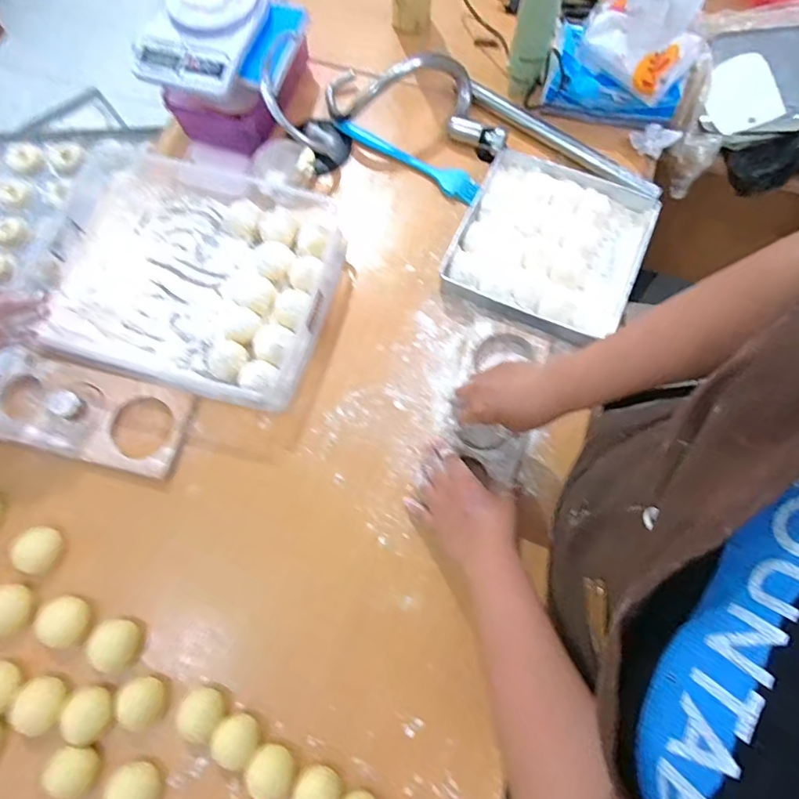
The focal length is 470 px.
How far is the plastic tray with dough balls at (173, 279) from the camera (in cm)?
61.7
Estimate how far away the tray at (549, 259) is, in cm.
62.5
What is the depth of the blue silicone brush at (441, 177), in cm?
68.5
